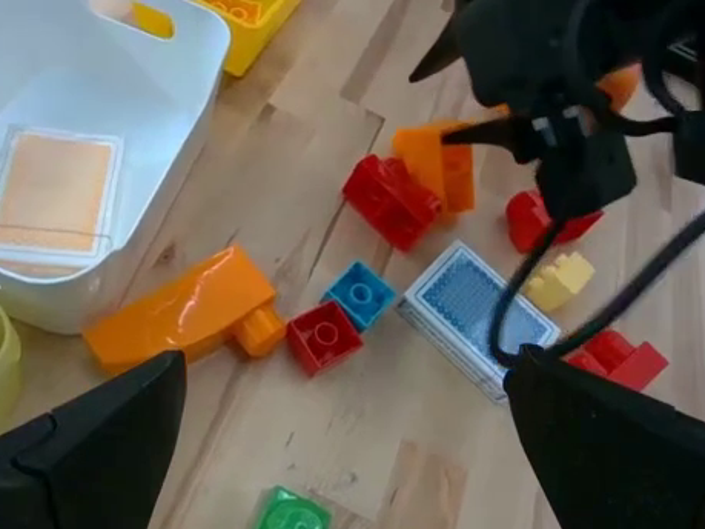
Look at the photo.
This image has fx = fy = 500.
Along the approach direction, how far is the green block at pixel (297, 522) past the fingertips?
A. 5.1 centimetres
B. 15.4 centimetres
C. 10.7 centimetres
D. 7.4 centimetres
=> D. 7.4 centimetres
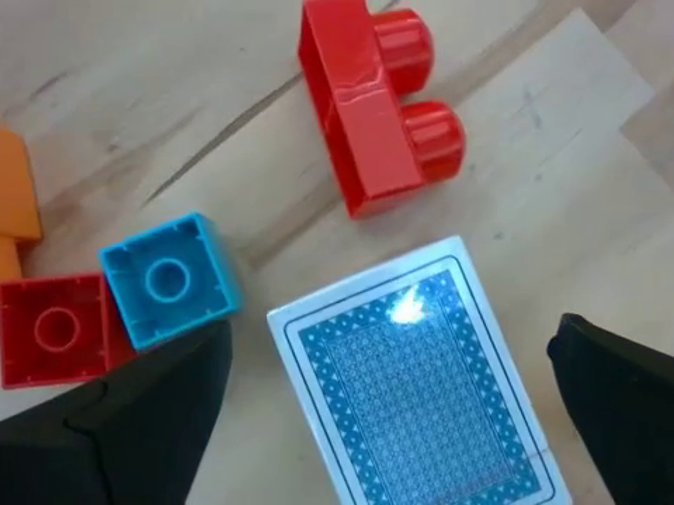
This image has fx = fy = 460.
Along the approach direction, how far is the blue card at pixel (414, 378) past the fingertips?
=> 2.1 centimetres.
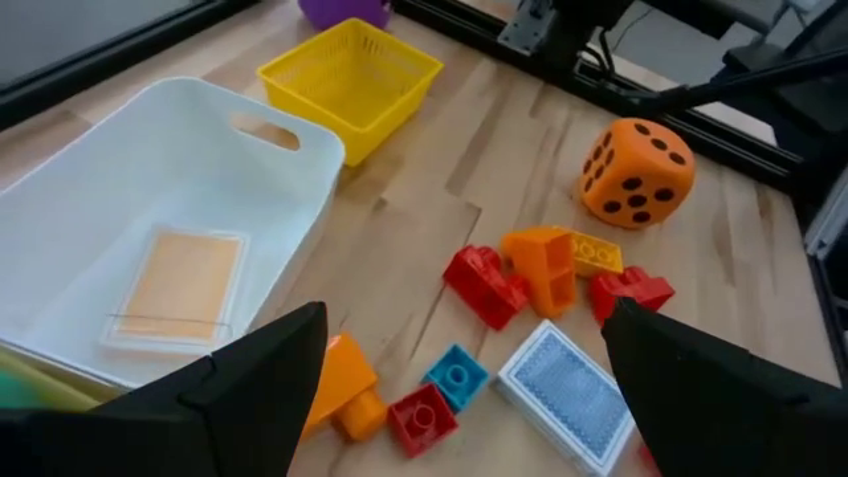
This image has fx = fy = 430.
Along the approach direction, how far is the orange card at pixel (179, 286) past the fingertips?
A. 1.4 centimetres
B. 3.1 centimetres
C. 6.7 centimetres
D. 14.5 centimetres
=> D. 14.5 centimetres
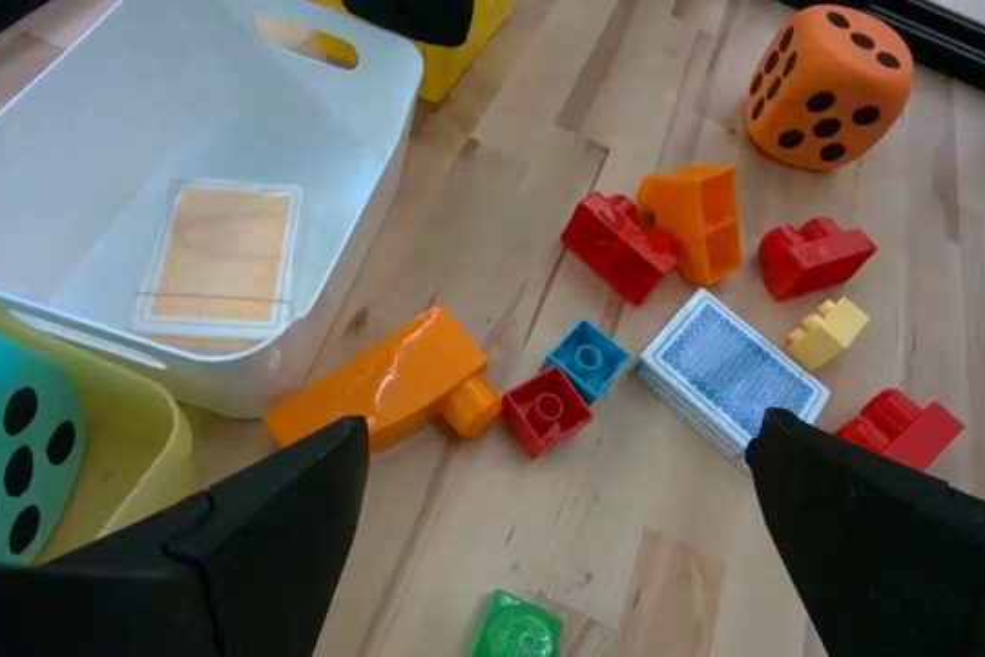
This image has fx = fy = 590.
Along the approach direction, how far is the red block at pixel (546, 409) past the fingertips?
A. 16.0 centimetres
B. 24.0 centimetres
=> A. 16.0 centimetres
